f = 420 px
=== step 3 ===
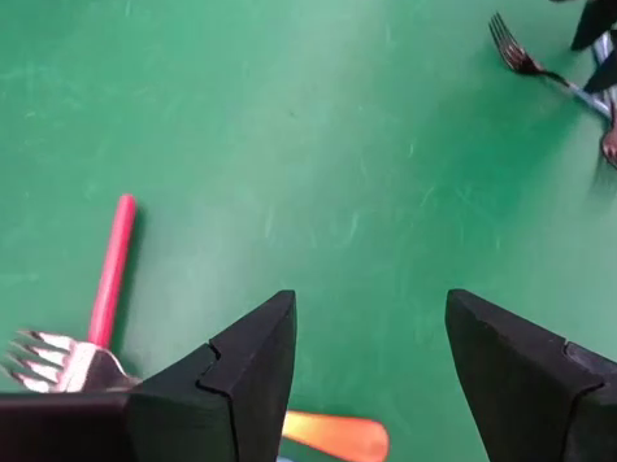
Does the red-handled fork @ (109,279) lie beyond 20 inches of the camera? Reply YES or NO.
NO
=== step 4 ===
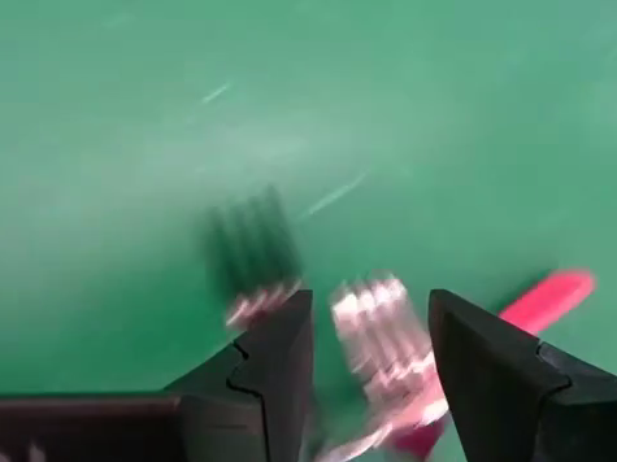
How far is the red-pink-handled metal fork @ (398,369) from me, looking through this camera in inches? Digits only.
5.7
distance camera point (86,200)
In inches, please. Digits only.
5.4
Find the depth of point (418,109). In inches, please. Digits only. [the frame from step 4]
6.4
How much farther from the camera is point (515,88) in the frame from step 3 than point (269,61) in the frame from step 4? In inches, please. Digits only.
6.0
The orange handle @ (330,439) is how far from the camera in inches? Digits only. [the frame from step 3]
8.1
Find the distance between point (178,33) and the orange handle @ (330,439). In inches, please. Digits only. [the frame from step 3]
10.6
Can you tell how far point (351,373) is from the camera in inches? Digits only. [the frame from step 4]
6.1
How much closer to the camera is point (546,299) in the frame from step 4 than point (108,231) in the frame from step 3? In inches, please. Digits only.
3.1
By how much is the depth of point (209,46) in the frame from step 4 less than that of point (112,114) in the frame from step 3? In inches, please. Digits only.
4.7
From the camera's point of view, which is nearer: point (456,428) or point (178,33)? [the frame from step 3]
point (456,428)
